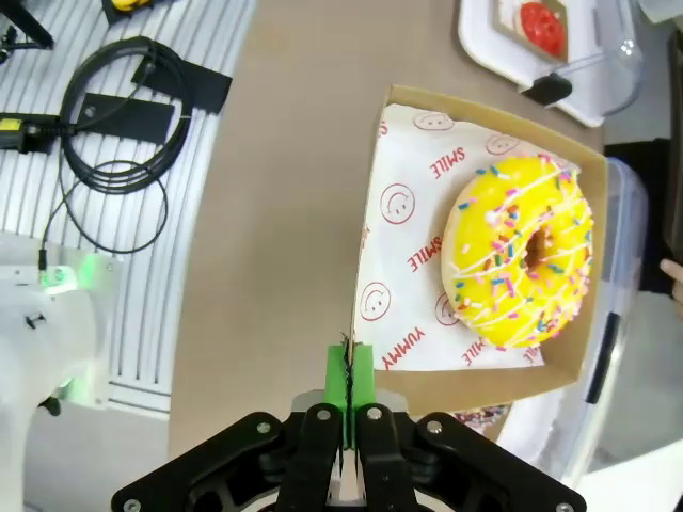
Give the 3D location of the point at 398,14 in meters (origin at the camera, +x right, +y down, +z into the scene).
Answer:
(0.074, -0.327, 0.428)

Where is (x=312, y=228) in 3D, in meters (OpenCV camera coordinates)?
(-0.033, -0.039, 0.423)

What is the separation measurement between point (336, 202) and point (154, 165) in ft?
0.901

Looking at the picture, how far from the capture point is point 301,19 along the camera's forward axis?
397 mm

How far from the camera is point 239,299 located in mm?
408

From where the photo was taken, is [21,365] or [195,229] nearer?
[21,365]

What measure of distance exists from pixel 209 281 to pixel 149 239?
0.586 ft

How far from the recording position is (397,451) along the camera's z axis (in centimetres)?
8.4

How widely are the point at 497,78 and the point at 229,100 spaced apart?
14.41 inches

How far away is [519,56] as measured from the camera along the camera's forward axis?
0.468 meters

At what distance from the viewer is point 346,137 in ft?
1.392

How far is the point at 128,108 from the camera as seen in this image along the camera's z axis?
46.4 centimetres

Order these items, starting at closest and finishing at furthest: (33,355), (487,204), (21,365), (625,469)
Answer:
(487,204) → (21,365) → (33,355) → (625,469)

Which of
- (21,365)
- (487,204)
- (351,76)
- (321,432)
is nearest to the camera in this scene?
(321,432)

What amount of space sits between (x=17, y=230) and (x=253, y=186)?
397 mm

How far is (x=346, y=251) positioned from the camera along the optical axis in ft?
1.428

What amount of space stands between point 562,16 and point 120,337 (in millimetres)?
879

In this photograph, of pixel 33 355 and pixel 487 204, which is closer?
pixel 487 204

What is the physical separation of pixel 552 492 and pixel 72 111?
64.6cm

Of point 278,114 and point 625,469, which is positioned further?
point 625,469

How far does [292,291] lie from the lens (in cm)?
42.3

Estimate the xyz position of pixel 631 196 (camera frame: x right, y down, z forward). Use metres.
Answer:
(0.308, -0.072, 0.326)

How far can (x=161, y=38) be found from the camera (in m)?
0.477
